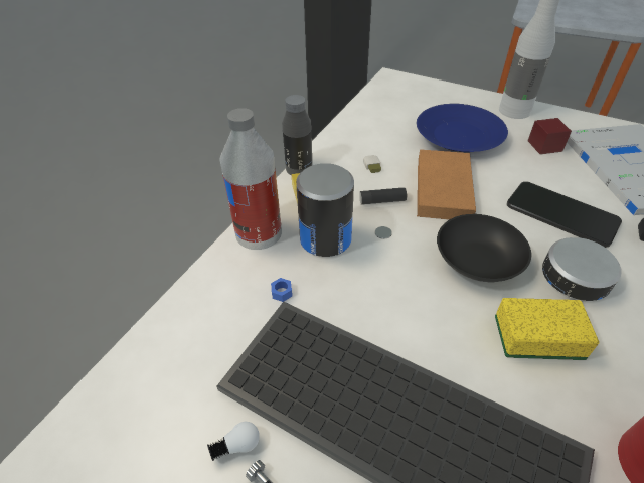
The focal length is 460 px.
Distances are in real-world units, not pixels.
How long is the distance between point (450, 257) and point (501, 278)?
0.251 feet

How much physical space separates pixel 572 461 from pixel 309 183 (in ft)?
1.315

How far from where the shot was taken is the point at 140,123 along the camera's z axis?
204.1 cm

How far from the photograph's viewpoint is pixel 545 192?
2.344 ft

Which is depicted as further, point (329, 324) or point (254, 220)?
point (254, 220)

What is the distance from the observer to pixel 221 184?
5.674 feet

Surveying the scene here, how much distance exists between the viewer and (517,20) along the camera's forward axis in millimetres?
1630

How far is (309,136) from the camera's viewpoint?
2.365 feet

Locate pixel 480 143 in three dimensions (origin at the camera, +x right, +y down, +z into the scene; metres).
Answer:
(0.282, -0.174, 0.818)

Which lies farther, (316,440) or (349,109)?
(349,109)

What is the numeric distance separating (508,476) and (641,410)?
0.577 ft

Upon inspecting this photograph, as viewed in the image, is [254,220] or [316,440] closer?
[316,440]

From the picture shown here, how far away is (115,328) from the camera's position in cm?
128.6

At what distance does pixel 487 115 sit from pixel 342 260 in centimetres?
44.2

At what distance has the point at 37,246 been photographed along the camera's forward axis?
151.6 cm

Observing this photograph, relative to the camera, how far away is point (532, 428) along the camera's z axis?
452mm

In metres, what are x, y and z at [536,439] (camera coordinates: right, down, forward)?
(0.207, 0.191, 0.444)
